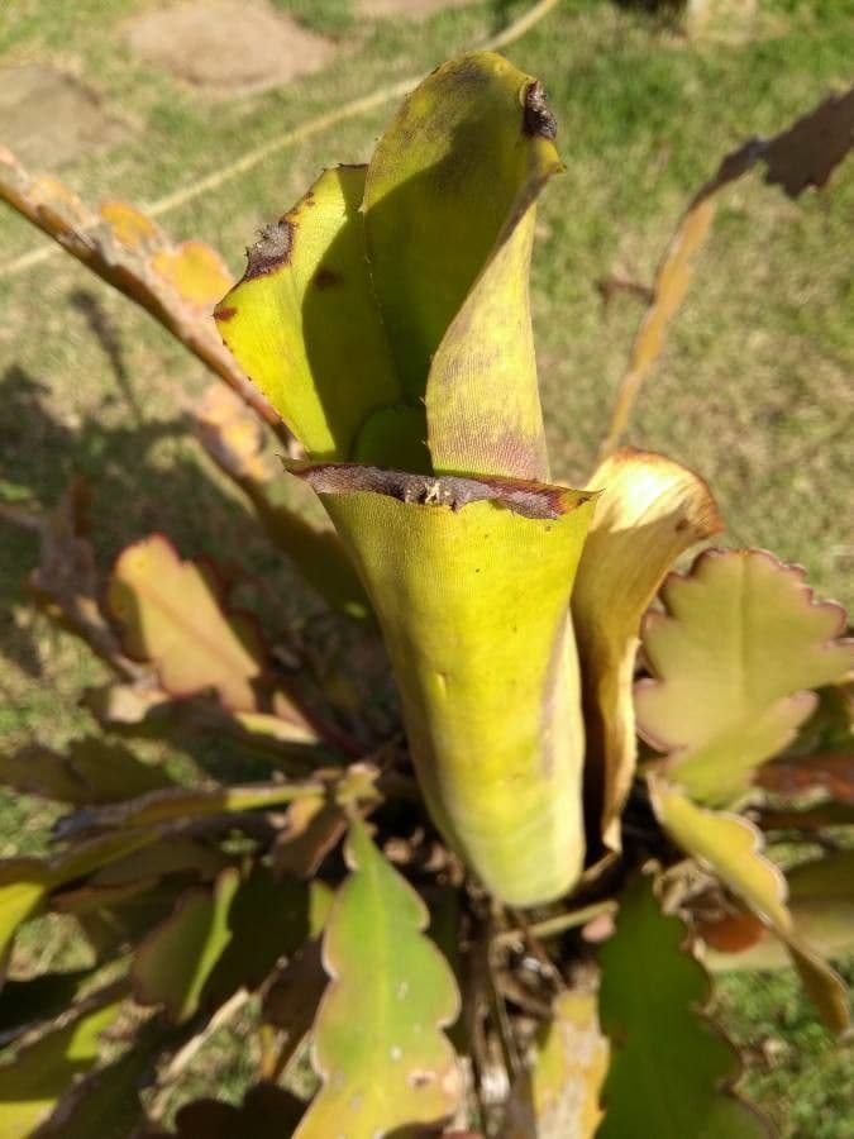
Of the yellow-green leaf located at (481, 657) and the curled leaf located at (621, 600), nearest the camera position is the yellow-green leaf.
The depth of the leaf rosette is 44.8 cm.
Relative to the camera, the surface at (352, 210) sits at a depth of 46.1 cm.
